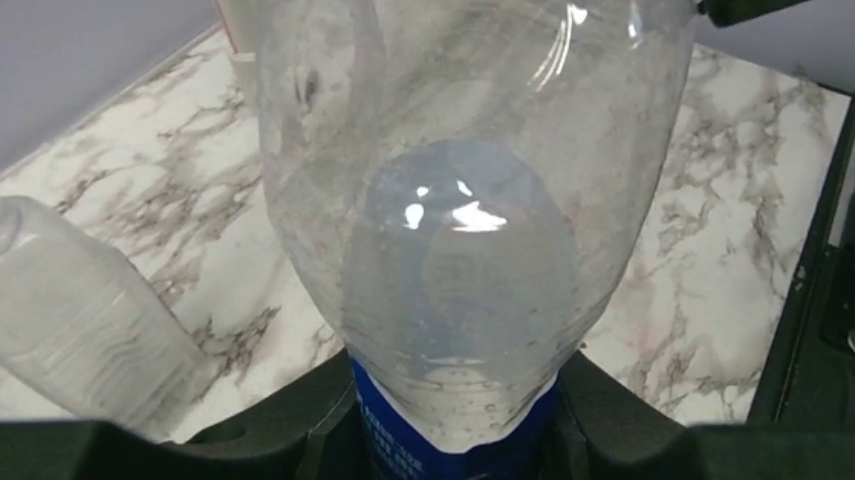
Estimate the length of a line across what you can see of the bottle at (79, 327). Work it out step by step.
Real size ≈ 8.9 cm
Opposite edges: (38, 392), (124, 258)
Size in pixels = √((124 − 38)² + (392 − 258)²) = 159 px
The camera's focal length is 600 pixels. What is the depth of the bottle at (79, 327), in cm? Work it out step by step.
Distance = focal length × real size / size in pixels = 600 × 8.9 / 159 = 33.6 cm
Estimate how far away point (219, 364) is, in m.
0.479
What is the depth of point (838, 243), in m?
0.567
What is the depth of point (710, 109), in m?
0.678
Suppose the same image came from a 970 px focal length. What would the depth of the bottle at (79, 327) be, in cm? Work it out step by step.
Distance = focal length × real size / size in pixels = 970 × 8.9 / 159 = 54.3 cm
